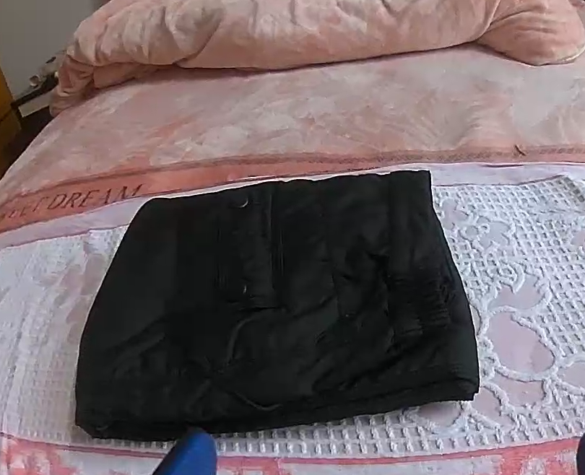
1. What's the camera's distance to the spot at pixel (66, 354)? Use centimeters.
40.0 centimeters.
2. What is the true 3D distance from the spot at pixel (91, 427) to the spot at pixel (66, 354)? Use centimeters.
14.9 centimeters.
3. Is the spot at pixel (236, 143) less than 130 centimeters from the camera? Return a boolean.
True
